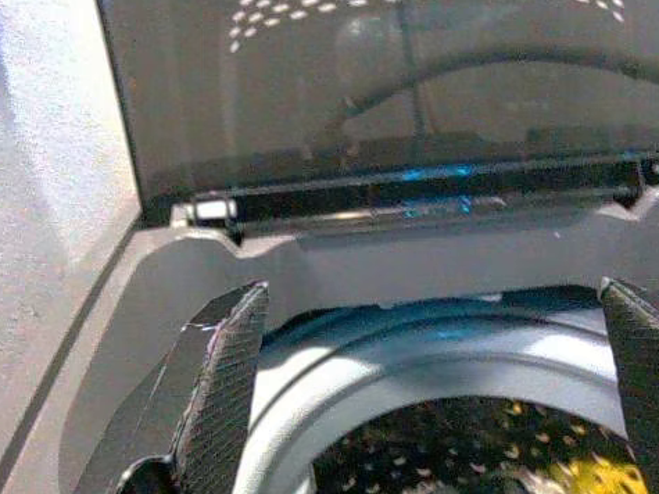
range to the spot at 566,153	0.410m.
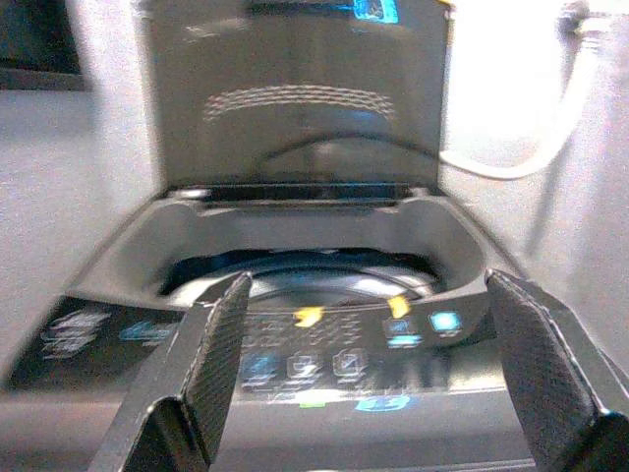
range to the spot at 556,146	0.737m.
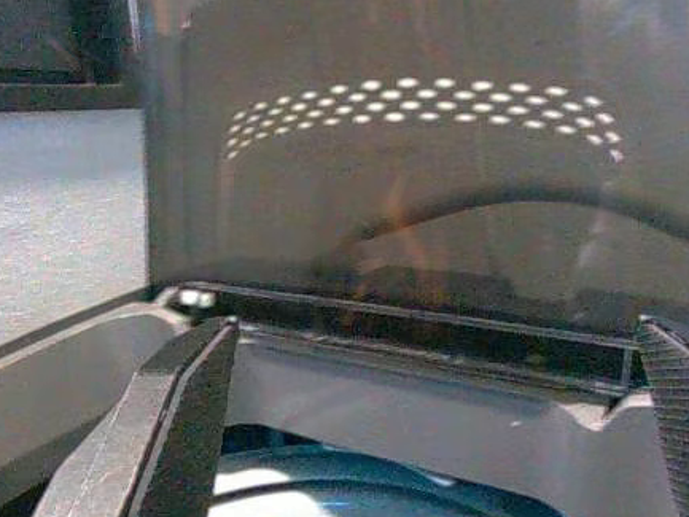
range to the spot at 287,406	0.436m.
